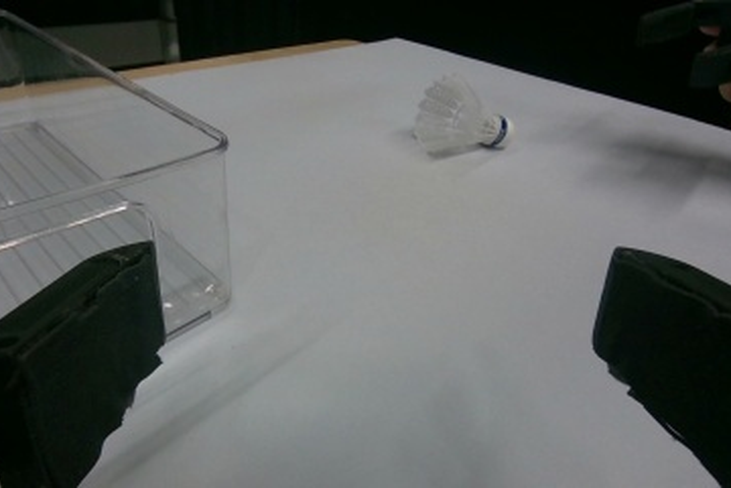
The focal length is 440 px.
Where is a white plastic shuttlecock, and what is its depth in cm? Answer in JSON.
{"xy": [457, 125], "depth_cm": 34.5}
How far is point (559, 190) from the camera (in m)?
0.33
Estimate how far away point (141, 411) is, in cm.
15.5
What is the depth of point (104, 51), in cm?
140.3
